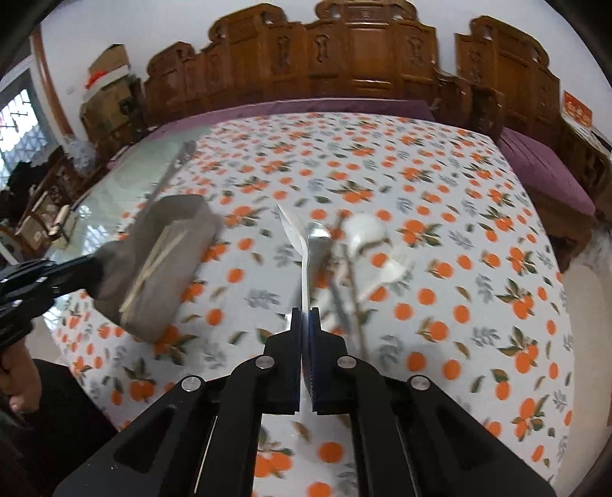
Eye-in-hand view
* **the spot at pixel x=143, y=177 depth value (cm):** 54.2
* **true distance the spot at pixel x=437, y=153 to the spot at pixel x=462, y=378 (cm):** 41.0
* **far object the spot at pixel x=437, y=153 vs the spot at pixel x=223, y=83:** spot at pixel x=223, y=83
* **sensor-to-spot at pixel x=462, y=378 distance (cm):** 16.5
